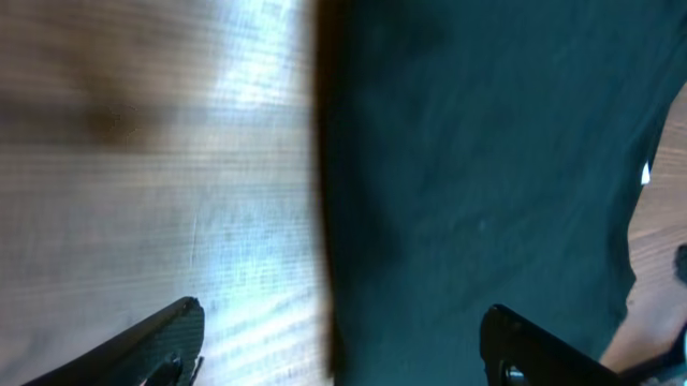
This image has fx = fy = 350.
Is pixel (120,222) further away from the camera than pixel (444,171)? no
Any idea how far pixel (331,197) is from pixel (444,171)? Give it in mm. Approximately 64 millimetres.
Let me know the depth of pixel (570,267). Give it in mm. Estimated at 274 millimetres.
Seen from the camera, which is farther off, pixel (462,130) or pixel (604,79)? Pixel (604,79) is further away.
